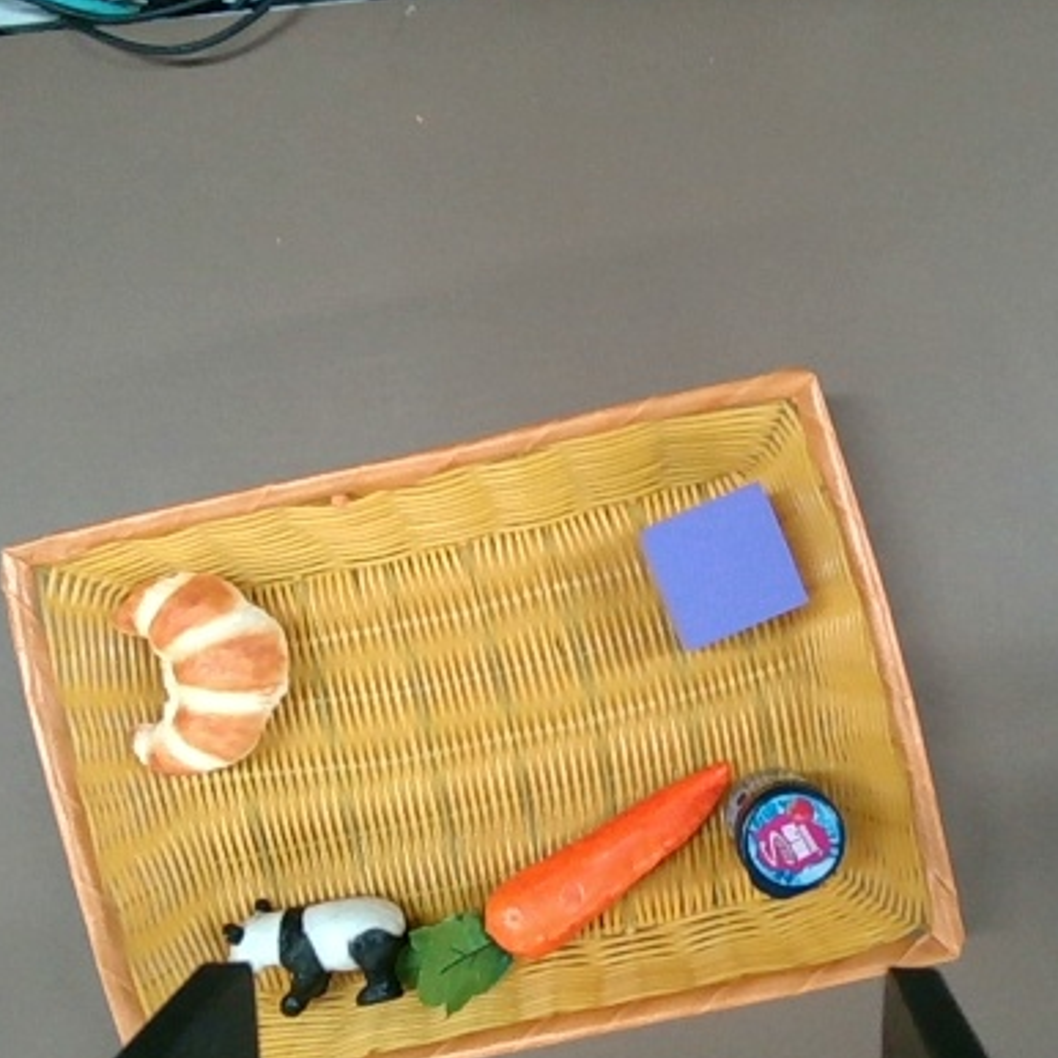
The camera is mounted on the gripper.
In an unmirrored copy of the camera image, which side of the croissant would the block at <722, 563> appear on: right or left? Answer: Right.
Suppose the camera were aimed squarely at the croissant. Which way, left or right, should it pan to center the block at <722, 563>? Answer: Right.
